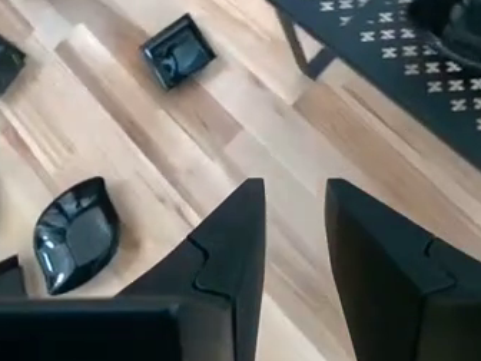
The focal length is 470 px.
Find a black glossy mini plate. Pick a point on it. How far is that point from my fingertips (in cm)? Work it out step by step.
Where the fingertips would meet: pixel (302, 195), depth ≈ 10.9 cm
Black glossy mini plate: pixel (179, 53), depth ≈ 46.6 cm
Ahead = object depth − fingertip depth = 46.6 − 10.9 = 35.7 cm
Right of the fingertips ≈ -8.8 cm
Down from the fingertips ≈ -8.1 cm
Total distance = √(ahead² + right² + down²) = √(35.7² + (-8.8)² + (-8.1)²) = 37.7 cm
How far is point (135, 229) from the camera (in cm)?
43.8
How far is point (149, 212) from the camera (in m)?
0.439
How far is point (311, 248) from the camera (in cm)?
39.5
